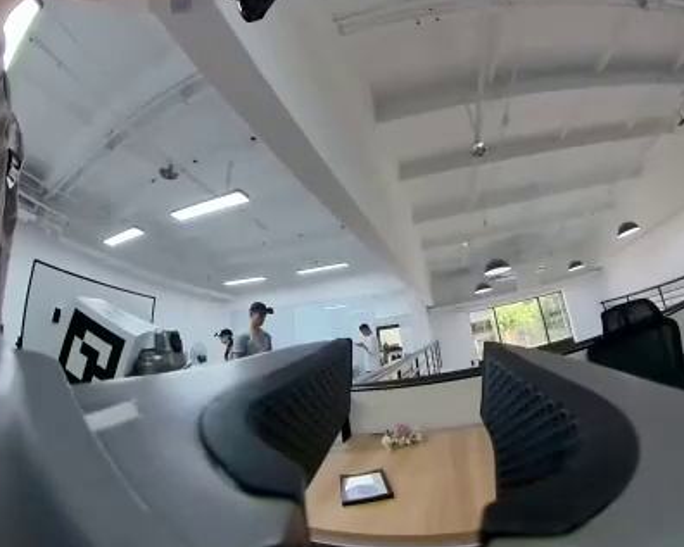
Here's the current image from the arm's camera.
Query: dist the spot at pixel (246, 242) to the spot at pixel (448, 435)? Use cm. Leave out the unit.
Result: 623
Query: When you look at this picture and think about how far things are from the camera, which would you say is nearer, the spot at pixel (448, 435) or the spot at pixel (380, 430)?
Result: spot at pixel (448, 435)
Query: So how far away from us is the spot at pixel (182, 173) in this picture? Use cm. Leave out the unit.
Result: 382
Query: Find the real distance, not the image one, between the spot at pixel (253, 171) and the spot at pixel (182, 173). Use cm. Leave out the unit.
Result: 116
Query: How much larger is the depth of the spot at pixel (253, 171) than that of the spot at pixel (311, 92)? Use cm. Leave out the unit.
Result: 260
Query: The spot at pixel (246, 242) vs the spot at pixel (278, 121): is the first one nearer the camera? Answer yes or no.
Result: no
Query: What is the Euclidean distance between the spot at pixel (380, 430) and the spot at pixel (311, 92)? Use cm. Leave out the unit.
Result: 190
